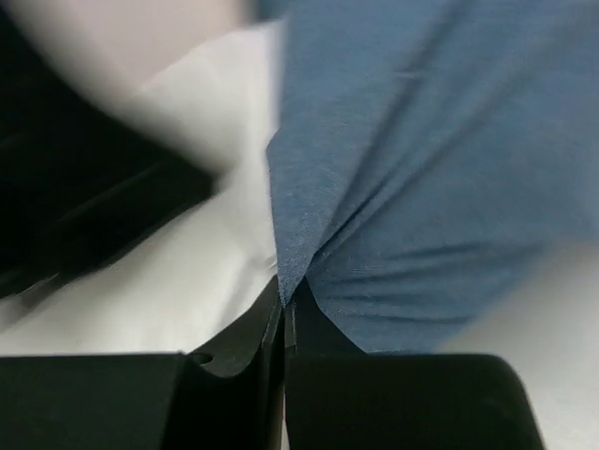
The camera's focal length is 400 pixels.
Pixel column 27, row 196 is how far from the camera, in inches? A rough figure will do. 4 inches or so.
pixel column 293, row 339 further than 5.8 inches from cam nope
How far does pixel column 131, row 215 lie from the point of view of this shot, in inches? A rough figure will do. Roughly 5 inches from the viewpoint.
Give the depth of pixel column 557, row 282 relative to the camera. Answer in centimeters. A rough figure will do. Estimated at 30 centimeters.
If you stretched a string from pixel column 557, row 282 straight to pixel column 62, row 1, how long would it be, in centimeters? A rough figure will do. About 71 centimeters, straight-line.
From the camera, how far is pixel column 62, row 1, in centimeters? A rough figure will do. Depth: 58 centimeters.
